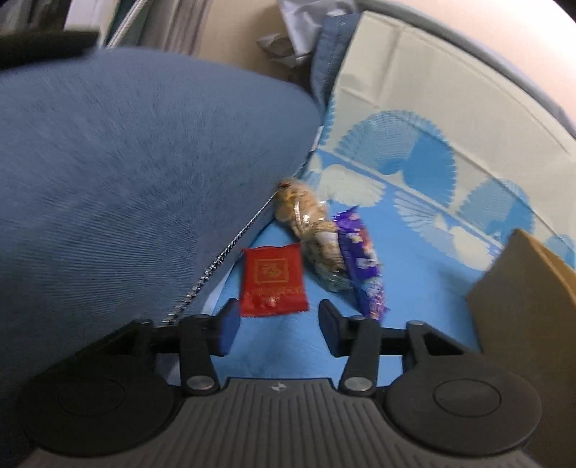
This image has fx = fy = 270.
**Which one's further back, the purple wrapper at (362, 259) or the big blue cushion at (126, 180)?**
The purple wrapper.

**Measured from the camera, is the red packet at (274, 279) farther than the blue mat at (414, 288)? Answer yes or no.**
No.

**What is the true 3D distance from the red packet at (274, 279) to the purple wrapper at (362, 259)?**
About 3.0 inches.

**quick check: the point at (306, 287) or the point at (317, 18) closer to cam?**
The point at (306, 287).

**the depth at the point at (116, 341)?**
About 2.9 inches.

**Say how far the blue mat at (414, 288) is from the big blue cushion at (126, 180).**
About 12.7 inches.

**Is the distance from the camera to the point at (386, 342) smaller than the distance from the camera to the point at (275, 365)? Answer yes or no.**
Yes.

